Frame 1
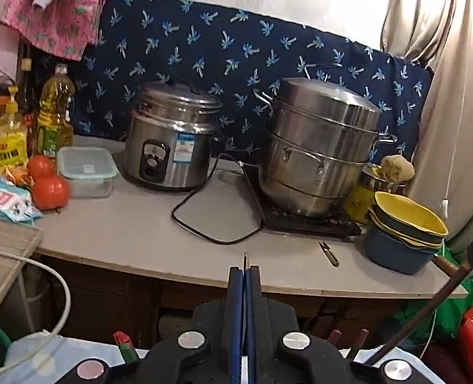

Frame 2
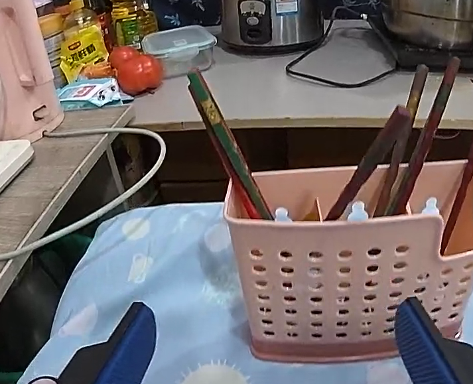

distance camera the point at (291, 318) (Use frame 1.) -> 8.9 centimetres
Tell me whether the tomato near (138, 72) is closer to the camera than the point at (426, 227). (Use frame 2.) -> No
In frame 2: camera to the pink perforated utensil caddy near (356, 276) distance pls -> 25.9 centimetres
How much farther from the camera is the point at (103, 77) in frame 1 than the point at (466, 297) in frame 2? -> 70.7 centimetres
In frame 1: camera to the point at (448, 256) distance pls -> 101.4 centimetres
